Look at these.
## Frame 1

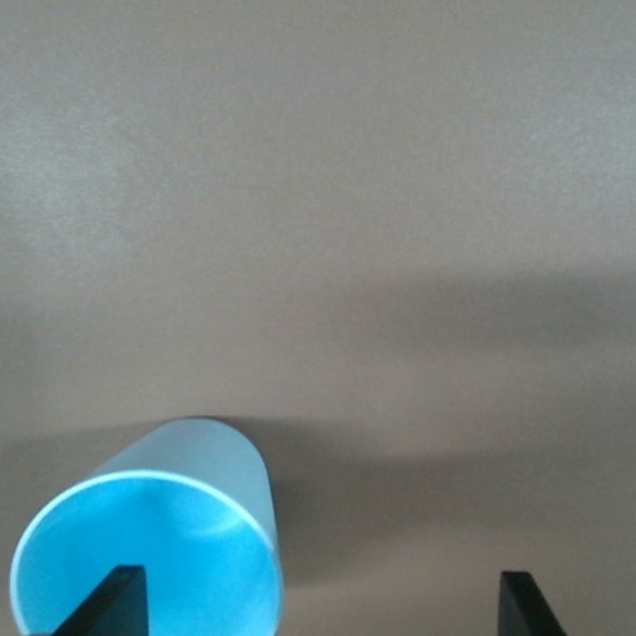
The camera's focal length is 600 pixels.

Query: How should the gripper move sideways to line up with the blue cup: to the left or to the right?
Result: left
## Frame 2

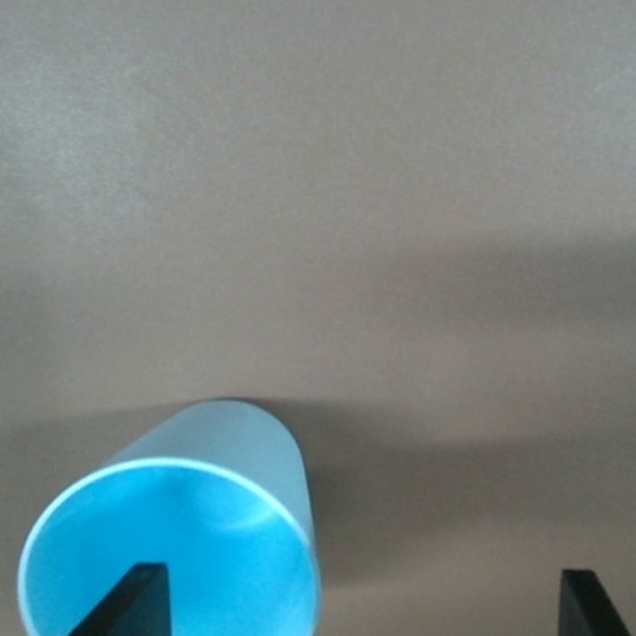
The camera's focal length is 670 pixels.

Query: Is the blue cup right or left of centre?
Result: left
